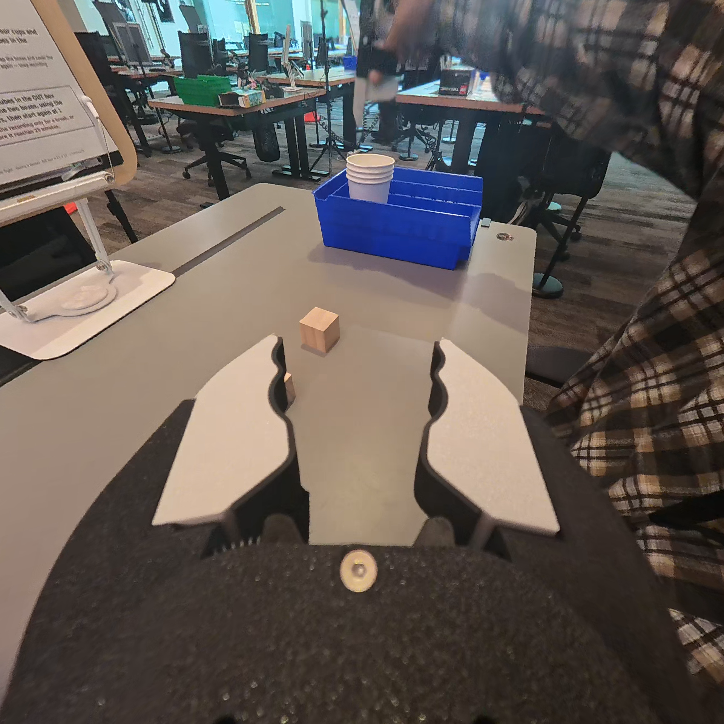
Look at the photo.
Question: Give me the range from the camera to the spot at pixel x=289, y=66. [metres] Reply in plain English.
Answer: That's 2.475 m.

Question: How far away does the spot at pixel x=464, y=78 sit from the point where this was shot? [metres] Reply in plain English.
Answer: Depth: 1.447 m.

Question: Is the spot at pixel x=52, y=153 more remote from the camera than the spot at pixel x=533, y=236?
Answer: Nope.

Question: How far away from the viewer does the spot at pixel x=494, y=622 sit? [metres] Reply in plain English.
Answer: The camera is 0.044 m from the spot at pixel x=494, y=622.

